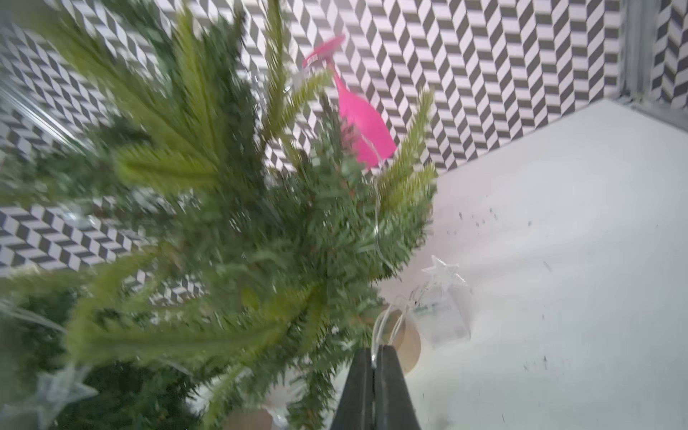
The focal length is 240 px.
1. How much deeper does point <607, 83> sit in the image than point <408, 396>? Use inches.
15.2 inches
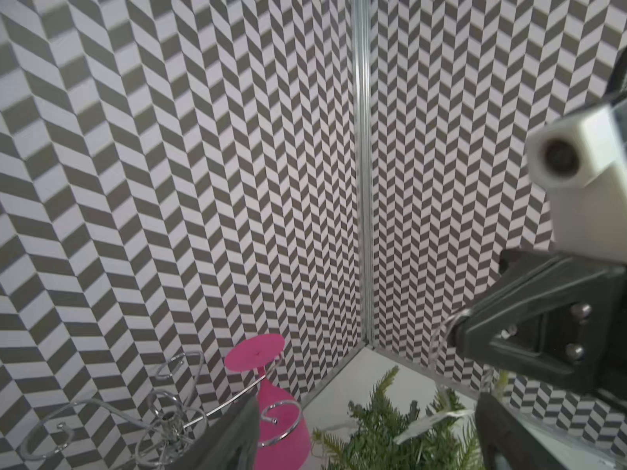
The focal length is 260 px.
2. How much deeper does point <439, 257> sit in the image than point <50, 420>? Use inches.
10.5 inches
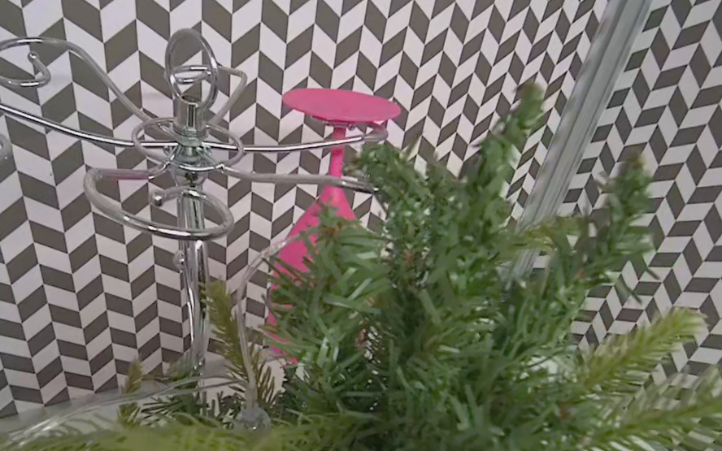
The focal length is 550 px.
3. How much deeper does point <570, 76> sit in the image than point <407, 67>? Use inches.
5.7 inches
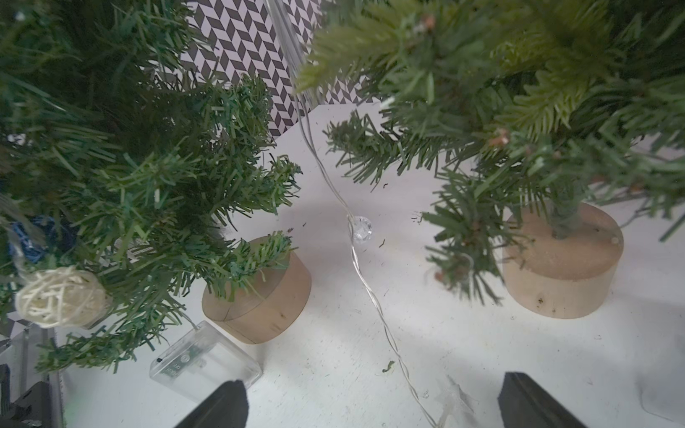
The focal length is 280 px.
4. How much deeper does point <58, 277> sit in the image than point <648, 176>? Use inches.
2.1 inches
